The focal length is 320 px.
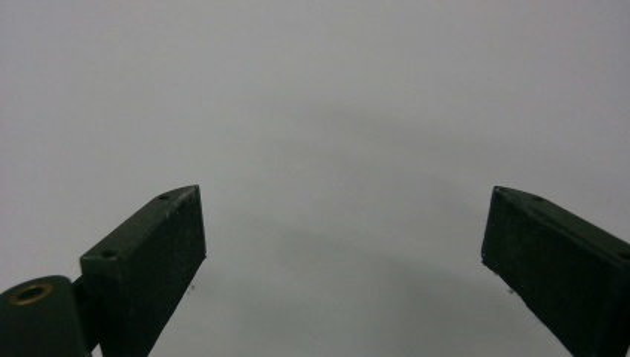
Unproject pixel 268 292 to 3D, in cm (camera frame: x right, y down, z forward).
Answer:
(-1.7, 4.2, 11.8)

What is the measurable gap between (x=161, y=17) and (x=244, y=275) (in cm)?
18.6

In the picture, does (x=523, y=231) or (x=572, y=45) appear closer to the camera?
(x=523, y=231)

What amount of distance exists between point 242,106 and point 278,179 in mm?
50

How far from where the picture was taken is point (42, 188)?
0.142 m

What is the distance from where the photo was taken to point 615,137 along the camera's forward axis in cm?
15.8

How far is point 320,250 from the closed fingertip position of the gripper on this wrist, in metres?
0.027

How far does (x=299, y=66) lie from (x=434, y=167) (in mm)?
95

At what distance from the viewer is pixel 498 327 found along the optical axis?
0.111 meters

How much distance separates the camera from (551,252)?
7.0 cm

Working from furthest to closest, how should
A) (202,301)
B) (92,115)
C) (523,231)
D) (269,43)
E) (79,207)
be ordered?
(269,43) → (92,115) → (79,207) → (202,301) → (523,231)

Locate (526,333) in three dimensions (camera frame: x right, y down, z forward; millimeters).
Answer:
(73, 54, 110)

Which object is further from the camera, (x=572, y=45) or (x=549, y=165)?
(x=572, y=45)

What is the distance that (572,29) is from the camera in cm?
20.6

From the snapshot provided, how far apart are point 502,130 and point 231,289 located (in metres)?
0.146

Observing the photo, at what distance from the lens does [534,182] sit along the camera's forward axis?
14.3 centimetres

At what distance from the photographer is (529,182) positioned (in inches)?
5.65

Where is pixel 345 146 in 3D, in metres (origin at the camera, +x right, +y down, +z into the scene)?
(0.015, -0.015, 0.154)

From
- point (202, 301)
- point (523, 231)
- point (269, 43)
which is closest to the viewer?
point (523, 231)

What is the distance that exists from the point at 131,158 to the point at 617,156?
8.98 inches

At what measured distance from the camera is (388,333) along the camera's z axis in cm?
11.0

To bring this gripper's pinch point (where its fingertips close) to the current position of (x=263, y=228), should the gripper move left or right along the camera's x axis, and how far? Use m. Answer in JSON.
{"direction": "left", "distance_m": 0.029}

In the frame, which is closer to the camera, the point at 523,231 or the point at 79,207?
the point at 523,231

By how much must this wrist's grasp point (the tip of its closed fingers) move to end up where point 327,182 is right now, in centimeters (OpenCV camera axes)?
(-0.3, -0.5, 3.1)

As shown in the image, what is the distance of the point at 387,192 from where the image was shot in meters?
0.141

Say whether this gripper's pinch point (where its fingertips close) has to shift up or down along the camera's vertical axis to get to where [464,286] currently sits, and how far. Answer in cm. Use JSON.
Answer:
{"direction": "down", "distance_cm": 3.3}

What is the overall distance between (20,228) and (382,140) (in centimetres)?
16.0
